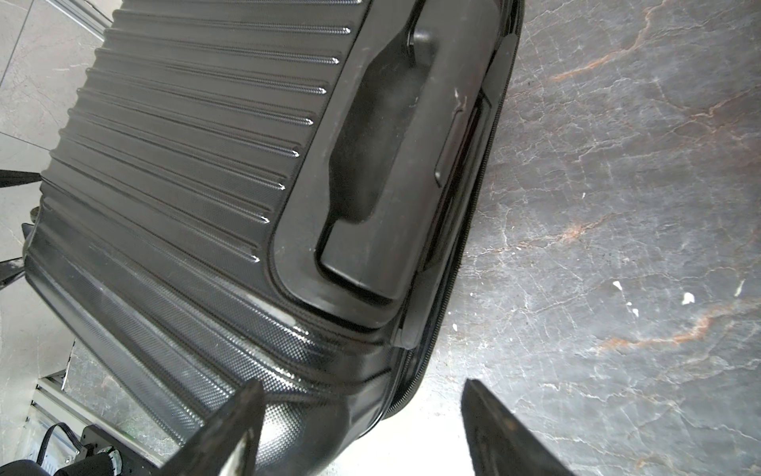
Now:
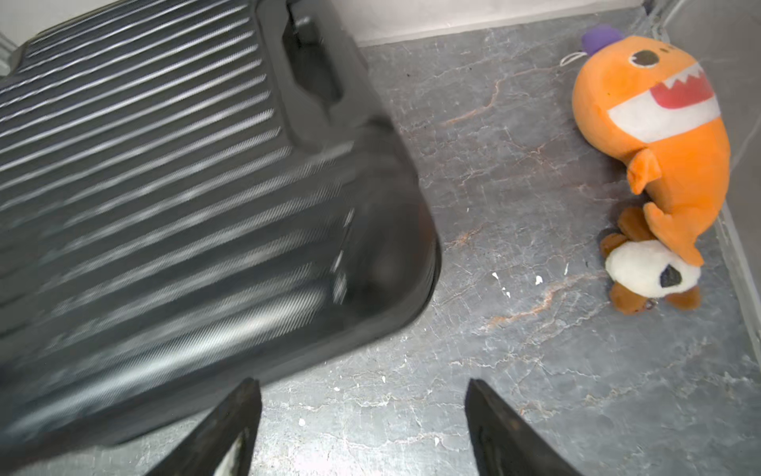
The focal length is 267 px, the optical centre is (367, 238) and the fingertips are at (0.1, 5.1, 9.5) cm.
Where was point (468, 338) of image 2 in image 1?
[569, 359]
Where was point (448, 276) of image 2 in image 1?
[548, 279]
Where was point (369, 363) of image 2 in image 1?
[439, 366]
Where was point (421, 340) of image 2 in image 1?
[504, 352]
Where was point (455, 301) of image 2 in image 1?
[555, 311]
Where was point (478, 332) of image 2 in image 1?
[585, 354]
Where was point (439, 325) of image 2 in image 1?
[530, 337]
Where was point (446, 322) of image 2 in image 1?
[540, 335]
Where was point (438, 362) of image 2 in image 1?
[525, 380]
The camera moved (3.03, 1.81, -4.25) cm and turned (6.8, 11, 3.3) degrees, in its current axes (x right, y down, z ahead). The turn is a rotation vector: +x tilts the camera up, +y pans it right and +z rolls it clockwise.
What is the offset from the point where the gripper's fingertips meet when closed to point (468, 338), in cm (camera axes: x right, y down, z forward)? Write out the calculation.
Same point in image 1: (569, 359)
Lens distortion: small
Corrected for the turn = (569, 359) rotated by (-6.8, -11, -3.3) degrees = (513, 372)
Parallax in x = 513 - 468 = 45 px
Pixels from centre = 513 - 367 = 146 px
Depth = (focal length * move right - pixels from centre * move ahead) / parallax = (267 * 3.03 - 146 * (-4.25)) / 45 = (809.01 - (-620.5)) / 45 = 1429.51 / 45 = 31.8 cm
Right of the camera ~ 12.0 cm
Down from the camera ~ 11.2 cm
Offset = (right, down, depth) - fingertips = (12.0, 11.2, 31.8) - (0.1, 5.1, 9.5) = (11.9, 6.1, 22.3) cm
Between the fingers? no
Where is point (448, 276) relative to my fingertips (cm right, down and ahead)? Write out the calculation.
Same point in image 1: (548, 279)
Lens distortion: small
Corrected for the turn = (548, 279) rotated by (-6.8, -11, -3.3) degrees = (487, 298)
Parallax in x = 487 - 448 = 39 px
Pixels from centre = 487 - 367 = 120 px
Depth = (focal length * move right - pixels from centre * move ahead) / parallax = (267 * 3.03 - 120 * (-4.25)) / 39 = (809.01 - (-510)) / 39 = 1319.01 / 39 = 33.8 cm
Right of the camera ~ 10.3 cm
Down from the camera ~ 4.6 cm
Offset = (right, down, depth) - fingertips = (10.3, 4.6, 33.8) - (0.1, 5.1, 9.5) = (10.2, -0.5, 24.3) cm
Between the fingers? no
